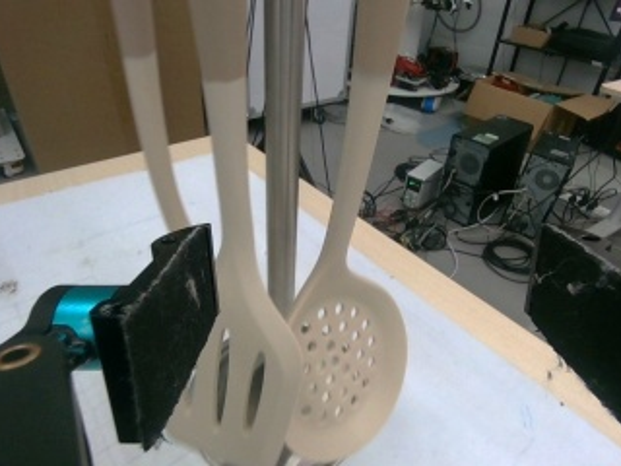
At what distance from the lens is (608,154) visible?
2.358 metres

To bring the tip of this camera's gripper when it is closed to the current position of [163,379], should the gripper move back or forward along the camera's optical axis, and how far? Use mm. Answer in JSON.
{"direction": "back", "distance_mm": 37}

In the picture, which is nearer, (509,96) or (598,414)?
(598,414)

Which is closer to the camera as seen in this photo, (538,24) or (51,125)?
(51,125)

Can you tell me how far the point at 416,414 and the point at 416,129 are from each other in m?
2.389

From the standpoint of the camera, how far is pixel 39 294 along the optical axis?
0.433 m

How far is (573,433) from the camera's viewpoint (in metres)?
0.328

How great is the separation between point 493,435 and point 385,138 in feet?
7.201

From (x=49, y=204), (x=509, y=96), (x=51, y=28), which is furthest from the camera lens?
(x=509, y=96)

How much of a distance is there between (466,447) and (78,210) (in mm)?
519

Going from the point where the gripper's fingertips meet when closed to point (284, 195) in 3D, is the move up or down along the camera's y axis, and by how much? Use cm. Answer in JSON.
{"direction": "up", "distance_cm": 2.7}

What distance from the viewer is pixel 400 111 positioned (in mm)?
2718

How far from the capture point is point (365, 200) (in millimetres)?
1821

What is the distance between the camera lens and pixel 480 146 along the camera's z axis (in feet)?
4.972

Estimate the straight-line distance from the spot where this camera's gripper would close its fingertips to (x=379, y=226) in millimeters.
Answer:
1576

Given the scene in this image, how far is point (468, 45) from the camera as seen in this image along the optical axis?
300.1cm

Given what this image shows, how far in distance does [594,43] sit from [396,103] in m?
1.155

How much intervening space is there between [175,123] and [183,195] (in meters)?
1.568

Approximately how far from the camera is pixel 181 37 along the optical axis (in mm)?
1835

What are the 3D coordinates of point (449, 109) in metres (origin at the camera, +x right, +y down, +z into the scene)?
(0.945, -0.839, 2.823)

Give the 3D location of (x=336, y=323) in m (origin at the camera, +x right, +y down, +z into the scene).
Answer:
(0.015, 0.051, 0.237)

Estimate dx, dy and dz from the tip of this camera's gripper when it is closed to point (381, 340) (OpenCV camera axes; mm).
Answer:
(28, 57, 136)

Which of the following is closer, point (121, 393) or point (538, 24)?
point (121, 393)

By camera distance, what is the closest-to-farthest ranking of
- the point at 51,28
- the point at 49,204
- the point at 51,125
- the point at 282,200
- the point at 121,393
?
1. the point at 121,393
2. the point at 282,200
3. the point at 49,204
4. the point at 51,28
5. the point at 51,125

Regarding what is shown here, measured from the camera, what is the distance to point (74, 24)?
5.274ft

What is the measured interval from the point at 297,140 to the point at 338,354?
4.76 inches

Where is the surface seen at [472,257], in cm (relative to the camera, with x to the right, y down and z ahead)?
(60.3, 9.0, 154.4)
